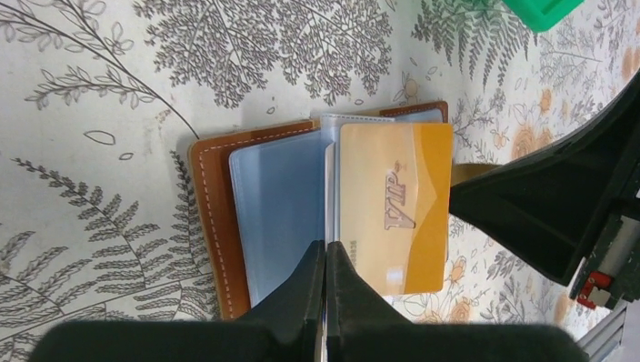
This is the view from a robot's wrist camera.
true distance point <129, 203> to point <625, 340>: 31.6 inches
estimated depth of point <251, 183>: 6.1 inches
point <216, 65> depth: 5.7 inches
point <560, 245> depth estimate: 7.3 inches
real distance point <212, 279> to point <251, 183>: 1.6 inches
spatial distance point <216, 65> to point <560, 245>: 7.0 inches
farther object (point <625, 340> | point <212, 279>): point <625, 340>
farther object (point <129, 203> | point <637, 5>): point <637, 5>
